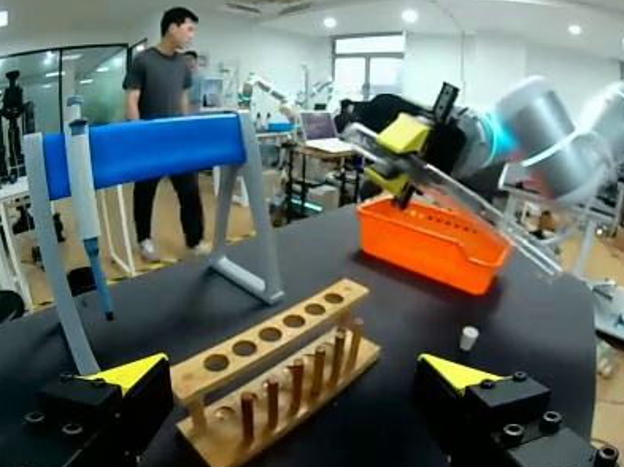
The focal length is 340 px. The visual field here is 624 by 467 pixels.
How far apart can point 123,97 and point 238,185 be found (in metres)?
3.136

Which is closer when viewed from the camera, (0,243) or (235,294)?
(235,294)

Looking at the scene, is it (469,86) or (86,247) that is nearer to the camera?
(86,247)

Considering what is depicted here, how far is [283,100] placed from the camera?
2834mm

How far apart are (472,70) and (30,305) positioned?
589.3cm

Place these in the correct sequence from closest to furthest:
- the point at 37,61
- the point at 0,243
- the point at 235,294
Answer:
the point at 235,294, the point at 0,243, the point at 37,61

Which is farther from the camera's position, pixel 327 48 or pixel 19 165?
pixel 327 48

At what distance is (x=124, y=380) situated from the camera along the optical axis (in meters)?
0.078

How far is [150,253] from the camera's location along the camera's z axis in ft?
7.204

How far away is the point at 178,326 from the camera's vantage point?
0.420 metres

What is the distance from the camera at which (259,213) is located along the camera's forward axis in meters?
0.464

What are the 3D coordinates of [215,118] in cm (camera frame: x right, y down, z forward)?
(-12.3, -14.9, 40.5)

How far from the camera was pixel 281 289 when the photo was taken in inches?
20.92

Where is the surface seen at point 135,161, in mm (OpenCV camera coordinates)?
(-193, -81, 330)

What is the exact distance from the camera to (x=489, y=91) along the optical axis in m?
4.306

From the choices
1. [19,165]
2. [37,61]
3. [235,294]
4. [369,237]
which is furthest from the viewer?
[37,61]

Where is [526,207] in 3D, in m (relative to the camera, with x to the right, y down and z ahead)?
(2.562, -0.316, 3.439)

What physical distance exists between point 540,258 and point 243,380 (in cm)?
31.3

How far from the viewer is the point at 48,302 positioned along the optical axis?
1.582m

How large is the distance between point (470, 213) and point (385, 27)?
233.38 inches

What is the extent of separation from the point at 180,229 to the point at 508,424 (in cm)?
294.6

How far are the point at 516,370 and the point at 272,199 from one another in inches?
118.16

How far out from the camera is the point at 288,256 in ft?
2.100
